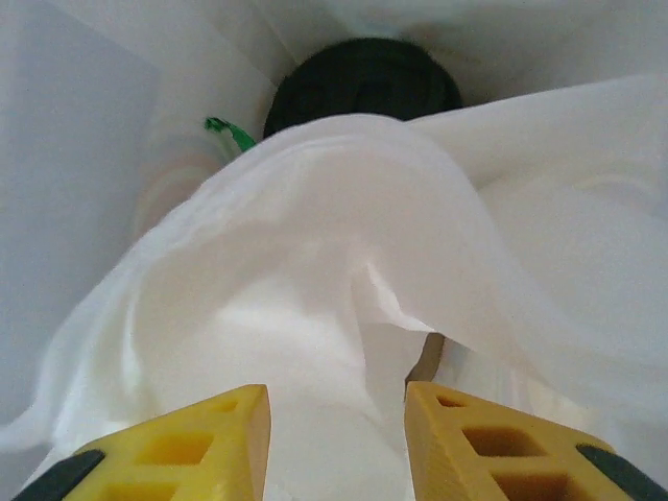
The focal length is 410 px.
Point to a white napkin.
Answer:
(314, 252)

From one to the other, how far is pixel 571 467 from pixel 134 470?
0.059 m

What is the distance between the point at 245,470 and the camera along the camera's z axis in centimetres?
6.7

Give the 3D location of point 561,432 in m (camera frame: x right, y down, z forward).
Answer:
(0.035, 0.027, 0.062)

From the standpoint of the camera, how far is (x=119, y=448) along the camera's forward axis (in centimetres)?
6.2

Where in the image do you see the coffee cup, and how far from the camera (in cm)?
[360, 78], 17.5 cm

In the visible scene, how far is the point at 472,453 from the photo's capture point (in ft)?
0.187

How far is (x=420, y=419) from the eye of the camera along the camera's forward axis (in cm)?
7.2

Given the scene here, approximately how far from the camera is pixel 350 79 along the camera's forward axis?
0.176 metres

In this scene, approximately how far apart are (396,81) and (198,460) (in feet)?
0.514

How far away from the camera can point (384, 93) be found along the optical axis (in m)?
0.172

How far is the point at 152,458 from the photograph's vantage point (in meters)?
0.063

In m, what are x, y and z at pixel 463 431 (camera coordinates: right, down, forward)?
(0.021, 0.028, 0.064)

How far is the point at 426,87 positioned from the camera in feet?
0.559
